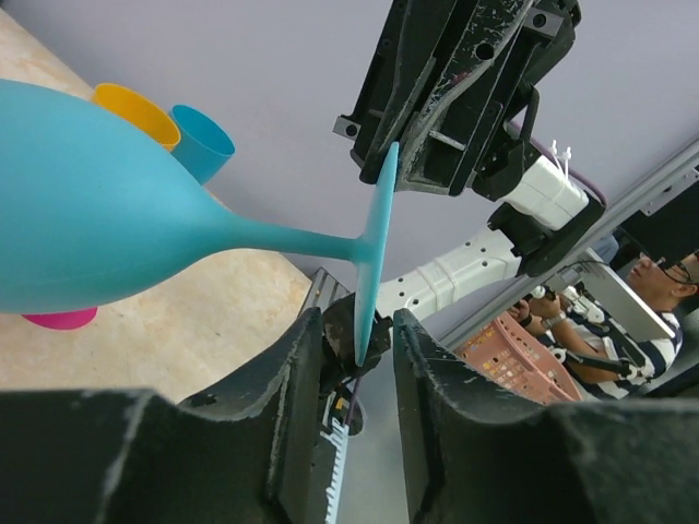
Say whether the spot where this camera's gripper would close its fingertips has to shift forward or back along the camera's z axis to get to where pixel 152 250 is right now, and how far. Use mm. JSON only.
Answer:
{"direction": "back", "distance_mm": 19}

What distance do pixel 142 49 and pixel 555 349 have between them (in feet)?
4.506

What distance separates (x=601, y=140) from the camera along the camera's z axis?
0.698 m

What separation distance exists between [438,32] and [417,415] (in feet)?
0.526

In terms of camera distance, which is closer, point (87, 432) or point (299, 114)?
point (87, 432)

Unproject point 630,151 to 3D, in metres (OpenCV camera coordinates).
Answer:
(0.457, -0.185, 0.699)

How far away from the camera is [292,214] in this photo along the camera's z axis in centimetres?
81.5

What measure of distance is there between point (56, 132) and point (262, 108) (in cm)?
67.2

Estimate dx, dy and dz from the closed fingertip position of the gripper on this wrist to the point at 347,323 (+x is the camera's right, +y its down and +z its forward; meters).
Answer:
(-0.009, 0.053, 0.357)

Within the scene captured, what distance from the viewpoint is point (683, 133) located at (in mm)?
681

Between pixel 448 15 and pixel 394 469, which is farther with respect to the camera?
pixel 394 469

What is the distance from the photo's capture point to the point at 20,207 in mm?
112

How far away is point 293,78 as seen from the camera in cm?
71.9

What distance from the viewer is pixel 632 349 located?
141.5 centimetres

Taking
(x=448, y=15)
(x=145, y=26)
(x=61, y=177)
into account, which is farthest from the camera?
(x=145, y=26)

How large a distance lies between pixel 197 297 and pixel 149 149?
442mm

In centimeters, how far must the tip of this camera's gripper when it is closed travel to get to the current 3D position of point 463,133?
10.9

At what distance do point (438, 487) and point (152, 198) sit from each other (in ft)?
0.363

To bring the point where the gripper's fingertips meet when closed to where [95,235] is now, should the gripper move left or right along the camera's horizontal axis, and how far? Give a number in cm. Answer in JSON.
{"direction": "left", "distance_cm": 7.5}

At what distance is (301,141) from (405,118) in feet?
2.077

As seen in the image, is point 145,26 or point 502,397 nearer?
point 502,397

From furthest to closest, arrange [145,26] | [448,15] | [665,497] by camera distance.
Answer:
[145,26]
[448,15]
[665,497]

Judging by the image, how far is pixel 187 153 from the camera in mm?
468

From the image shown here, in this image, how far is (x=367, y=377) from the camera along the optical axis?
2.314 feet

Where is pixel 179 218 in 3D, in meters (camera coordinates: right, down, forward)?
(-0.054, -0.014, 0.132)

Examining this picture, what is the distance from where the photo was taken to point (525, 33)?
200mm

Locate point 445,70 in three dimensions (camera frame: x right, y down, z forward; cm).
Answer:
(3.5, -7.6, 16.7)
